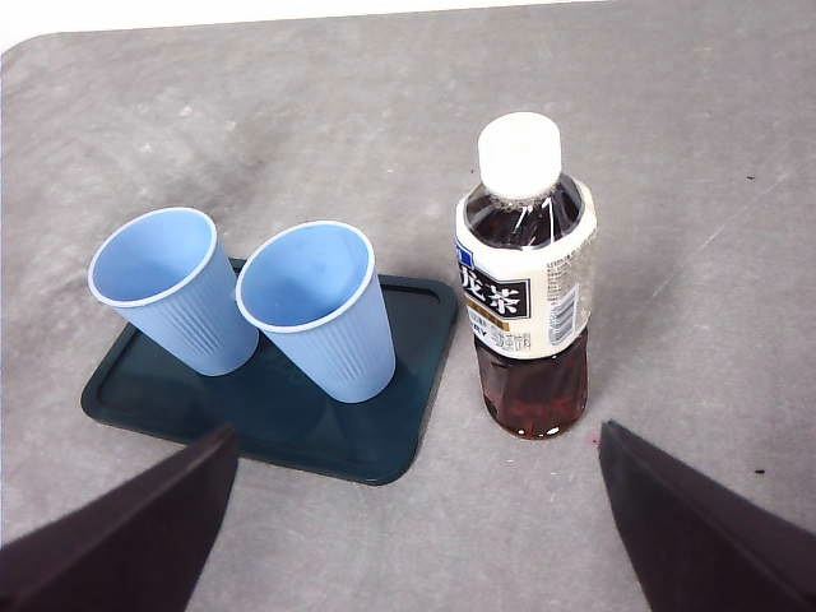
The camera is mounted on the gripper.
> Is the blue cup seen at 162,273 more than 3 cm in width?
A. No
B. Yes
B
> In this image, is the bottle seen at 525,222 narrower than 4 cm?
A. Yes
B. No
B
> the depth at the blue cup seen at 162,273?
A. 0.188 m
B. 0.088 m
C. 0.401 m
C
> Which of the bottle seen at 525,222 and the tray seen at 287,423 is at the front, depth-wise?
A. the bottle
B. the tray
A
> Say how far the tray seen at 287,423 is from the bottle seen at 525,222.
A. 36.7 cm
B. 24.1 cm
B
